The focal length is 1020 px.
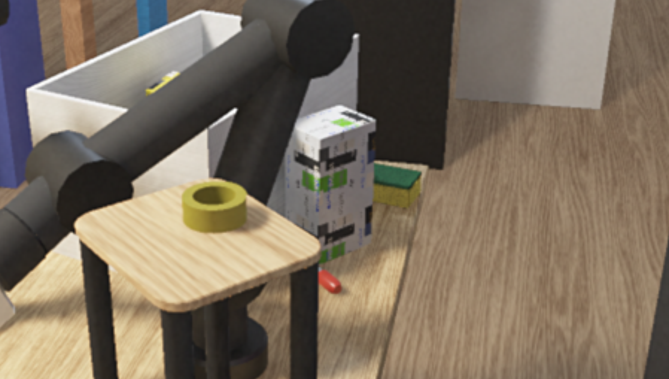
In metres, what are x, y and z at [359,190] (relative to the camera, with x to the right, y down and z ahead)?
(0.031, 0.001, 1.280)

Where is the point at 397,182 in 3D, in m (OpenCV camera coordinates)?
(0.085, -0.009, 1.416)

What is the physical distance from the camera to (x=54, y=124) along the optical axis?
120.2 cm

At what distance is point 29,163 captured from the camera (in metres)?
0.956

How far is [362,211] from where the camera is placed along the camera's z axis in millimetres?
1297

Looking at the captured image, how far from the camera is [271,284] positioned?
1235 mm

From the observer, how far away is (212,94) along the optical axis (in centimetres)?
94.4

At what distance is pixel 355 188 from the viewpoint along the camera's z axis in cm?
127.3

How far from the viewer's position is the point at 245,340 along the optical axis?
3.485 ft

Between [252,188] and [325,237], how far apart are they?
0.964 ft

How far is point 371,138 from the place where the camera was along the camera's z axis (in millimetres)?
1261

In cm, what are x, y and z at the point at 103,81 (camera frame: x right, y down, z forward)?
(-30.4, -14.2, 132.3)

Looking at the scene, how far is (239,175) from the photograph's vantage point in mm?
983
